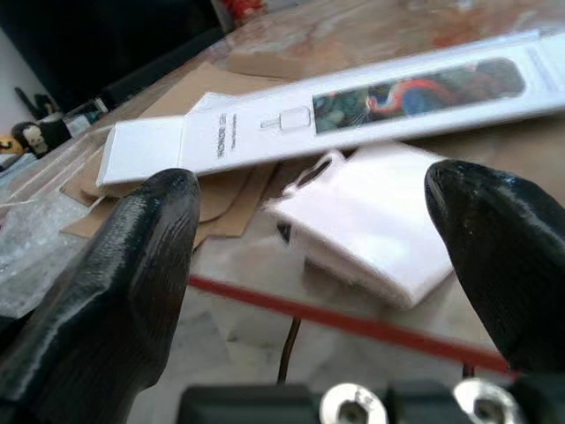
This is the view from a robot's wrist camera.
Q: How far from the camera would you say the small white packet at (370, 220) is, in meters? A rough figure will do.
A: 0.17 metres
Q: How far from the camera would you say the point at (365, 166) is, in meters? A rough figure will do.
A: 0.22 metres
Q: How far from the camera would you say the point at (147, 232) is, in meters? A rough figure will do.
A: 0.06 metres
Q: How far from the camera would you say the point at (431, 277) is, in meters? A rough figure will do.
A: 0.14 metres
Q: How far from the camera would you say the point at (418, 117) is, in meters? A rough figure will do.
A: 0.22 metres
